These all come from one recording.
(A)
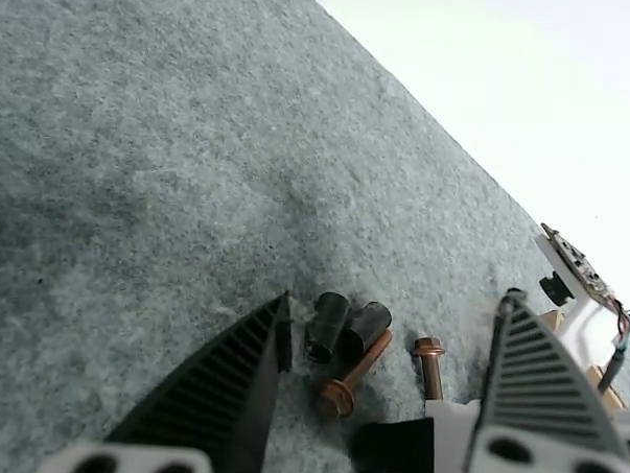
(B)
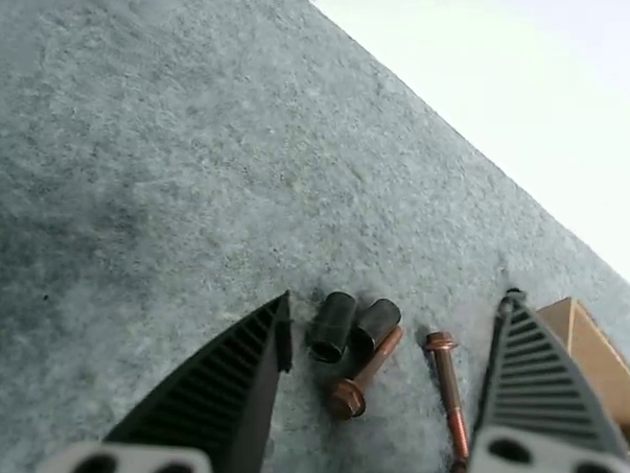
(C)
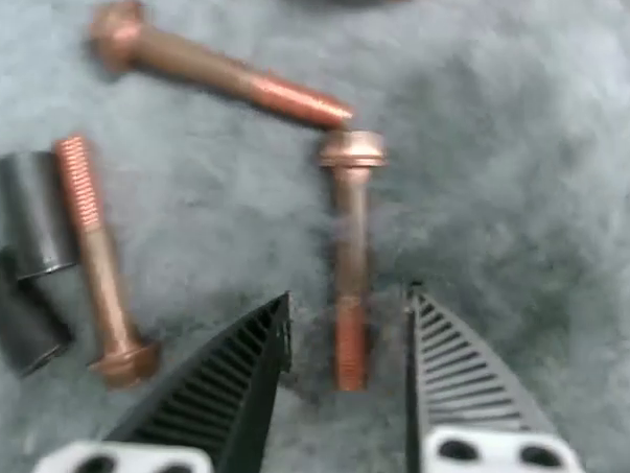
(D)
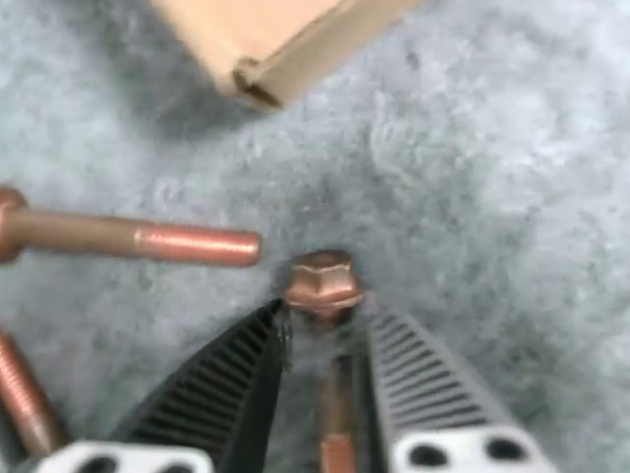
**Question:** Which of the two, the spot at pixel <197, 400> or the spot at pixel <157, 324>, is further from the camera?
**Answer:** spot at pixel <157, 324>

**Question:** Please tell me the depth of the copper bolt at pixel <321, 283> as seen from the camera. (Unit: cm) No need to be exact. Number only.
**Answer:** 11

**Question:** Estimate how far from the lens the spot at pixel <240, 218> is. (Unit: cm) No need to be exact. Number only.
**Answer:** 12

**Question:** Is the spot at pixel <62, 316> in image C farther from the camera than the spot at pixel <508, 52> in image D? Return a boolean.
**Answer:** True

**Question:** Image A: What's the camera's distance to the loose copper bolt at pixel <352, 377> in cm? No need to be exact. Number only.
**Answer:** 23

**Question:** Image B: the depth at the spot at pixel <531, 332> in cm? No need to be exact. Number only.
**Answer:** 10

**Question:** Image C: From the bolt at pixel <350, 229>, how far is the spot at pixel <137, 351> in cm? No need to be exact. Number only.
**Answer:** 7

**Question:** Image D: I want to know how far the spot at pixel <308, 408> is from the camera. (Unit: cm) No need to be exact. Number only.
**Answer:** 12

